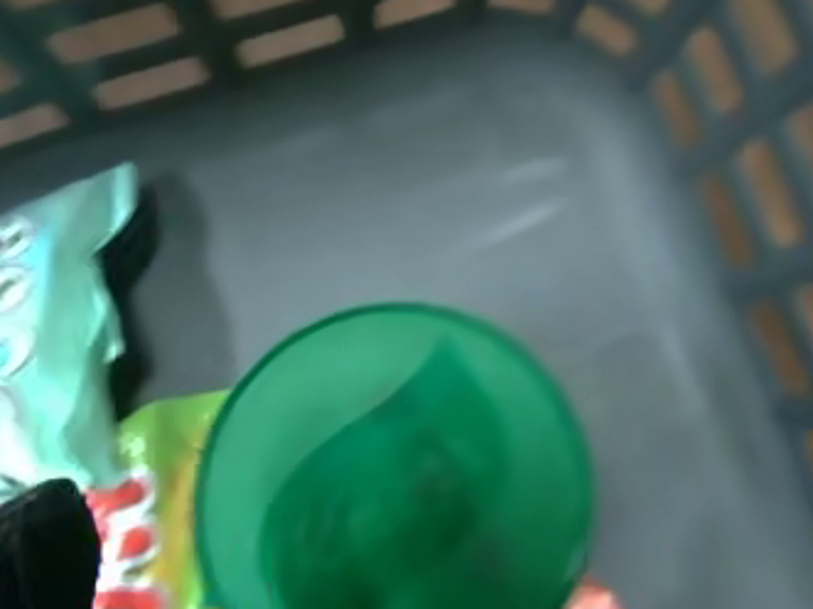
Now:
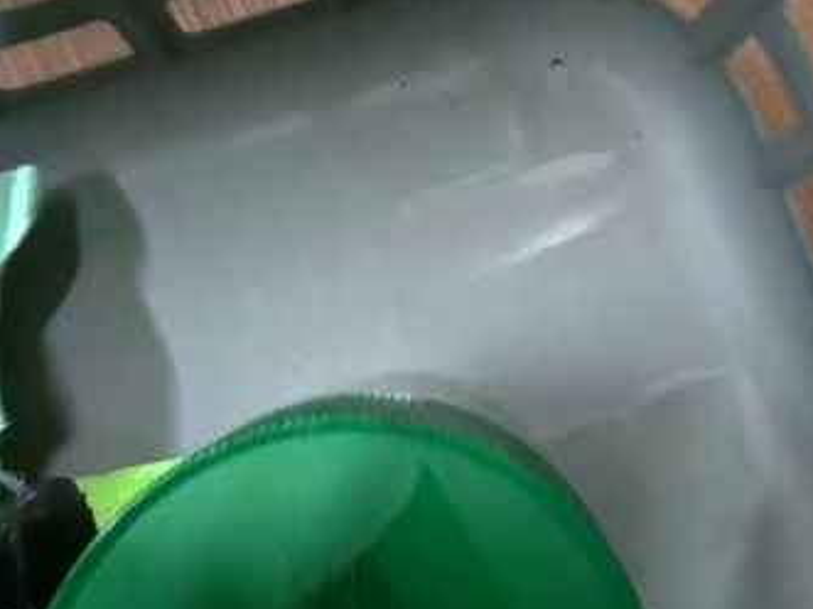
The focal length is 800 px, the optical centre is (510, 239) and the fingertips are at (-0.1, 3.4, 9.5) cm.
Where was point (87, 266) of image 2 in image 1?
[164, 244]
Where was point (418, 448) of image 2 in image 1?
[438, 323]
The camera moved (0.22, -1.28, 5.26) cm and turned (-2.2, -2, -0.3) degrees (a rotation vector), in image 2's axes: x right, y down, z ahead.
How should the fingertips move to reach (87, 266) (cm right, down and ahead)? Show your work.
Match in image 1: (164, 244)
Lens distortion: small
With the camera's turn undone = (164, 244) rotated by (2.2, 2, 0.3) degrees = (197, 212)
Disparity in x = 197 - 87 = 110 px
Pixels from centre = 197 - 510 = -313 px
Depth = (focal length × move right - pixels from centre × move ahead) / disparity = (800 × 0.22 - (-313) × 5.26) / 110 = (176 - (-1646.38)) / 110 = 1822.38 / 110 = 16.6 cm
Right of the camera = (x - centre x) × depth / focal length = (87 - 510) × 16.6 / 800 = -8.8 cm
Down from the camera = (y - centre y) × depth / focal length = (266 - 239) × 16.6 / 800 = 0.6 cm
From the fingertips = (right, down, depth) - fingertips = (-8.8, 0.6, 16.6) - (-0.1, 3.4, 9.5) = (-8.7, -2.8, 7.1) cm
Is that point where the fingertips would close? no
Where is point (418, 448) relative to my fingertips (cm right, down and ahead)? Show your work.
Match in image 1: (438, 323)
Lens distortion: small
With the camera's turn undone = (438, 323) rotated by (2.2, 2, 0.3) degrees = (466, 292)
Disparity in y = 292 - 448 = -156 px
Pixels from centre = 292 - 239 = 53 px
Depth = (focal length × move down - pixels from centre × move ahead) / disparity = (800 × (-1.28) - 53 × 5.26) / (-156) = (-1024 - 278.78) / (-156) = -1302.78 / (-156) = 8.4 cm
Right of the camera = (x - centre x) × depth / focal length = (418 - 510) × 8.4 / 800 = -1.0 cm
Down from the camera = (y - centre y) × depth / focal length = (448 - 239) × 8.4 / 800 = 2.2 cm
From the fingertips = (right, down, depth) - fingertips = (-1.0, 2.2, 8.4) - (-0.1, 3.4, 9.5) = (-0.9, -1.2, -1.1) cm
Is that point where the fingertips would close? maybe
